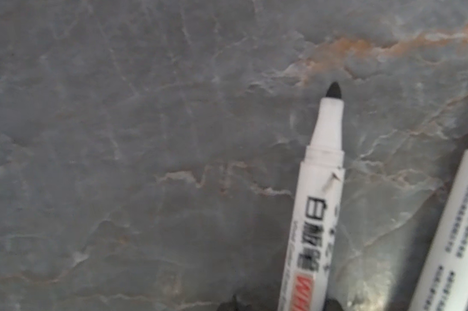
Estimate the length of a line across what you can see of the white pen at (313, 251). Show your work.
Physical span ≈ 1.3 cm
Edge pixels: (287, 247), (331, 254)
Apparent span = sqrt((331 - 287)^2 + (254 - 247)^2) = 45 px
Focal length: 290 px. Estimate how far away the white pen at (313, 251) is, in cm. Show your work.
Depth = focal length * physical span / apparent span = 290 * 1.3 / 45 = 8.4 cm
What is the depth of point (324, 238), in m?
0.087
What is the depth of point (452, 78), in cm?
9.7
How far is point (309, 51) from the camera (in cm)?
9.6
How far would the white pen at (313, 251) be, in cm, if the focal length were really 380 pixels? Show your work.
Depth = focal length * physical span / apparent span = 380 * 1.3 / 45 = 11.0 cm
